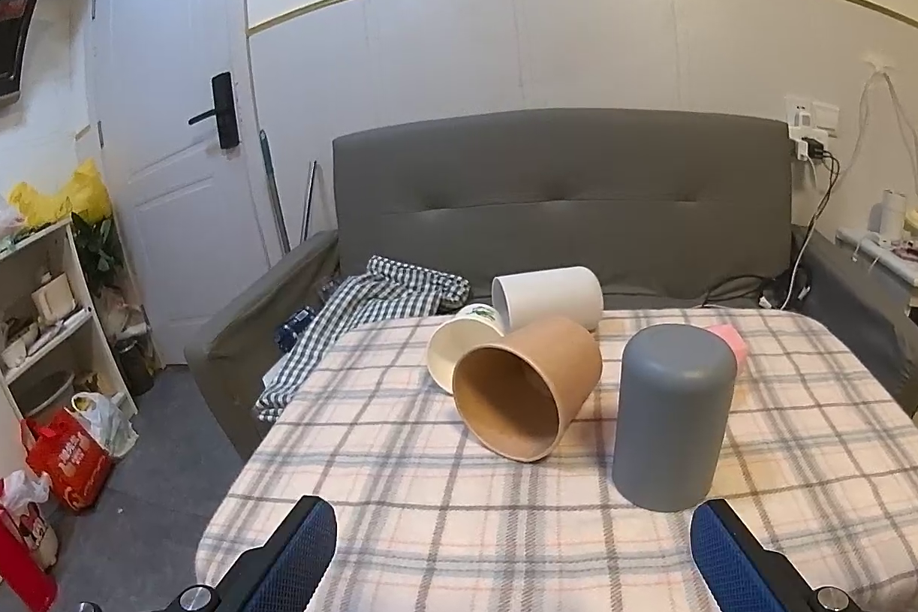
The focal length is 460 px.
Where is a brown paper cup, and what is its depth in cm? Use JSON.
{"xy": [522, 386], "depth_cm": 36.7}
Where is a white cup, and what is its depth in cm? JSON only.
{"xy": [477, 325], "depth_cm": 37.3}
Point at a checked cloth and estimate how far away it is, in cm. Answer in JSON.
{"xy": [481, 580], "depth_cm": 23.9}
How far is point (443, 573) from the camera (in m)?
0.243
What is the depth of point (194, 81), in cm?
99.6
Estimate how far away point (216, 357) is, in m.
0.741
